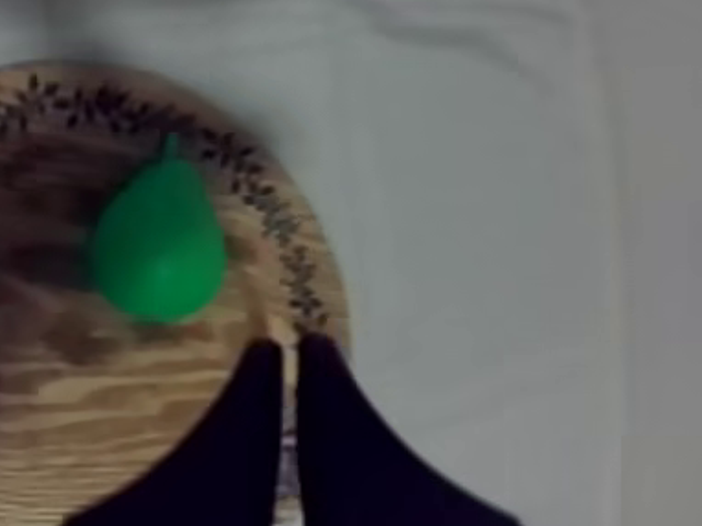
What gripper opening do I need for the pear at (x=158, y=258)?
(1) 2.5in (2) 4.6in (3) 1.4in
1
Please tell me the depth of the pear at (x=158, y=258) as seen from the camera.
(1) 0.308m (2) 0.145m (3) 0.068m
1
